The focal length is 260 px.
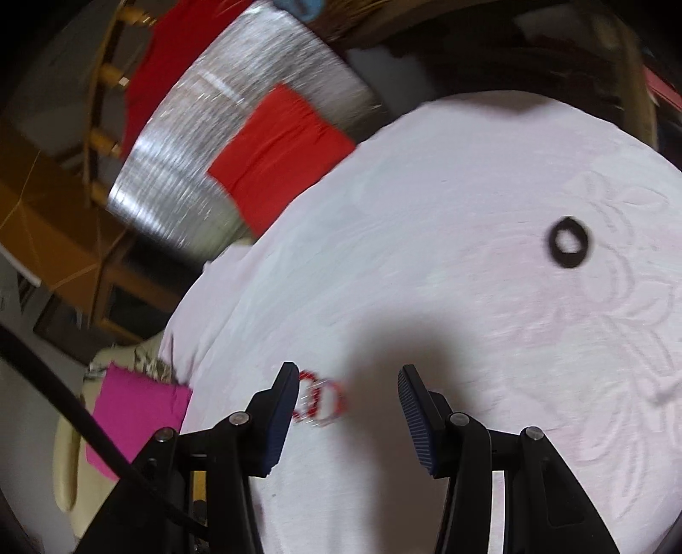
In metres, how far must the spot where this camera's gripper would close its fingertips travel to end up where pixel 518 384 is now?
0.132

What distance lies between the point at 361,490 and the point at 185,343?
0.666m

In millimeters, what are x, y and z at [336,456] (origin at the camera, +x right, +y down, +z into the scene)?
(-8, 154, 226)

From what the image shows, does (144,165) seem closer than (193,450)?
No

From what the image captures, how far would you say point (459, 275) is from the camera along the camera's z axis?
0.233m

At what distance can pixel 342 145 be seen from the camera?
2.142ft

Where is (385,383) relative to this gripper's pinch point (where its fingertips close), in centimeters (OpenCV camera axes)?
(3.7, 4.0, 10.3)

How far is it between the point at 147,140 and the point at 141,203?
269mm

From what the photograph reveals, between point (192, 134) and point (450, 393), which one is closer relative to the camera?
point (450, 393)

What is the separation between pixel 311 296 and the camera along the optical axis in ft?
1.235

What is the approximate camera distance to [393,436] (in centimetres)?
20.1

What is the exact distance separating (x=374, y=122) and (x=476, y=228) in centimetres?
78.7

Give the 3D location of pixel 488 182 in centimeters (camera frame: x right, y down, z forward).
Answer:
(17.0, -13.9, 25.4)

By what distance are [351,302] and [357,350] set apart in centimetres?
6.4

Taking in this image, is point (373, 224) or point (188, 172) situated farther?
point (188, 172)

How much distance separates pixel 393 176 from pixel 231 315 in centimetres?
46.2

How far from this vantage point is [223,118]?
0.664 metres

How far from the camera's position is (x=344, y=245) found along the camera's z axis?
381mm

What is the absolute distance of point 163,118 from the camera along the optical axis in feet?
1.896

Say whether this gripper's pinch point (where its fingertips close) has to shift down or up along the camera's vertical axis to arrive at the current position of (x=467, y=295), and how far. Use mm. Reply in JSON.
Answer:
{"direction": "up", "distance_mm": 40}

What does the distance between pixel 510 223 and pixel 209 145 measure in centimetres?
94.1

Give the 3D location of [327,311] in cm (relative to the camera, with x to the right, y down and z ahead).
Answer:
(-2.1, 1.5, 33.4)

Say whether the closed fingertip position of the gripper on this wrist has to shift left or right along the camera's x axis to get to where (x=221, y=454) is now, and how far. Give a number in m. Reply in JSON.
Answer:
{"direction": "left", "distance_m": 0.036}

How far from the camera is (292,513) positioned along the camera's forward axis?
219 millimetres

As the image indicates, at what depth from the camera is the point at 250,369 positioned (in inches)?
15.88

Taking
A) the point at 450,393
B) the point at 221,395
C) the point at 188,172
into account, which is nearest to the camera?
the point at 450,393

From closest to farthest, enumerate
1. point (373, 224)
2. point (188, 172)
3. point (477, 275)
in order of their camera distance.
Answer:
point (477, 275) < point (373, 224) < point (188, 172)
